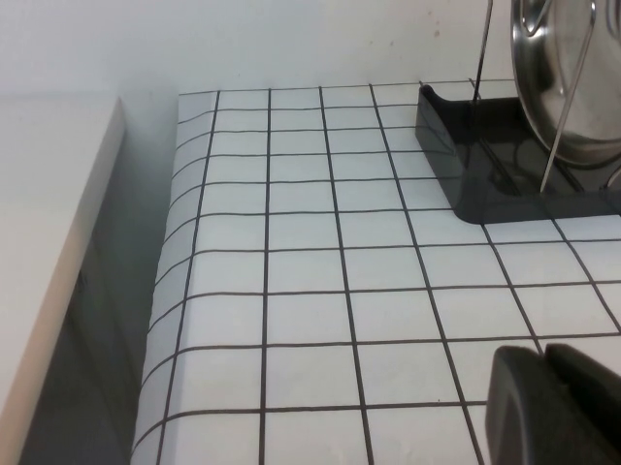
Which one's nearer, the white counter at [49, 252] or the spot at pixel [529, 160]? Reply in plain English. Should be the white counter at [49, 252].
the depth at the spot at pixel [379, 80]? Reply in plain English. I'd say 62.2 cm.
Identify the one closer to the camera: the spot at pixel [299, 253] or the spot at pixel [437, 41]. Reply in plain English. Pretty sure it's the spot at pixel [299, 253].
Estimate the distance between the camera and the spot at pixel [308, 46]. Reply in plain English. I'd estimate 59.4 cm.
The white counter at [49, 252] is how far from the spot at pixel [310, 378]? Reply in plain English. It comes to 21.5 cm.
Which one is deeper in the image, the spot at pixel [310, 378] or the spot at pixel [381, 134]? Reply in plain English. The spot at pixel [381, 134], I'd say.
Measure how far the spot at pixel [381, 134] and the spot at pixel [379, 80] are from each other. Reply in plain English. Estimated: 10.3 cm.
